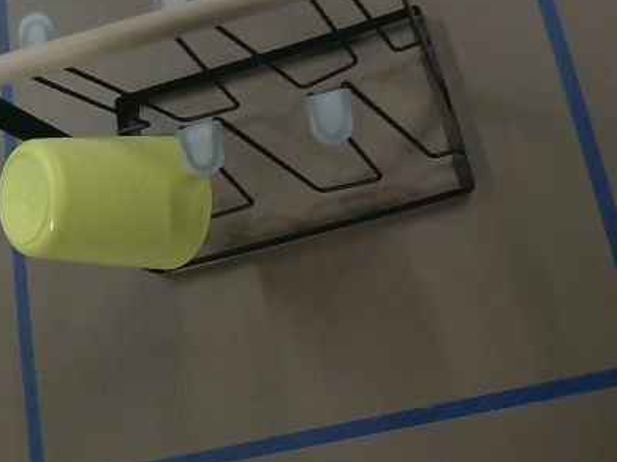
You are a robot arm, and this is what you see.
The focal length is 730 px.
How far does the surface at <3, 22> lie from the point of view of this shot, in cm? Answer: It's about 60.5 centimetres away.
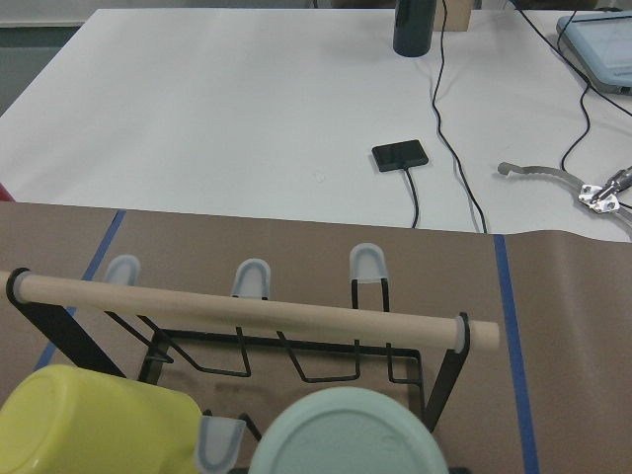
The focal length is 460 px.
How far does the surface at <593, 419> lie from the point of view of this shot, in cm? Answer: It's about 34.7 centimetres away.
